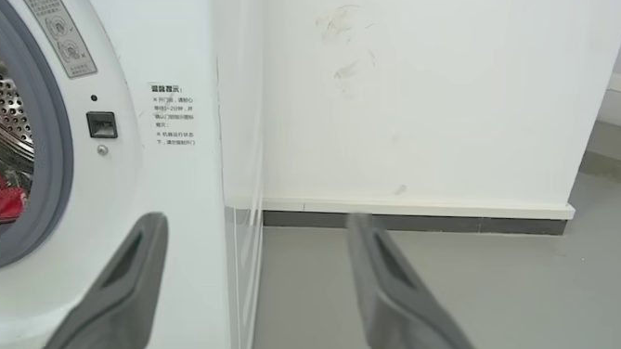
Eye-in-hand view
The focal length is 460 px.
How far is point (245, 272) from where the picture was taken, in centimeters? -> Maybe 56.1 cm.
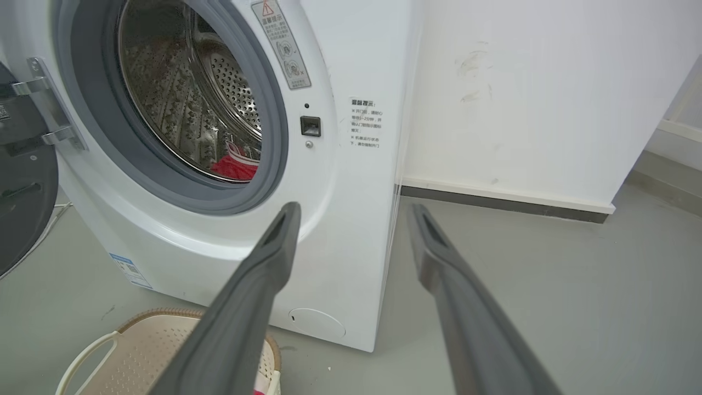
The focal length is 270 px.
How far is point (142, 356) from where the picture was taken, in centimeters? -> Maybe 47.7 cm.
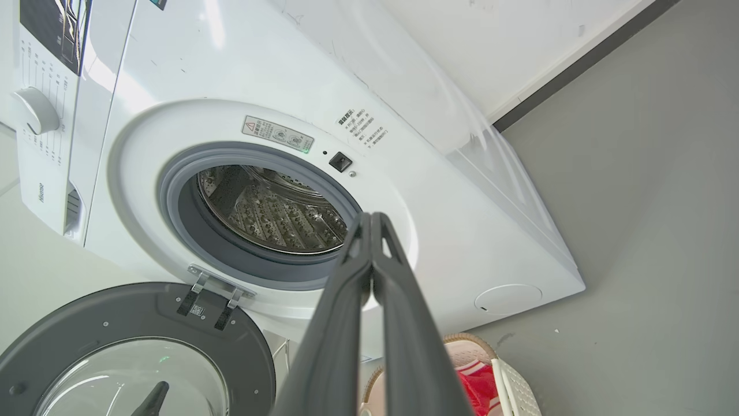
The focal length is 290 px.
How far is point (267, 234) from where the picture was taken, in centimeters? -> Maybe 78.5 cm.
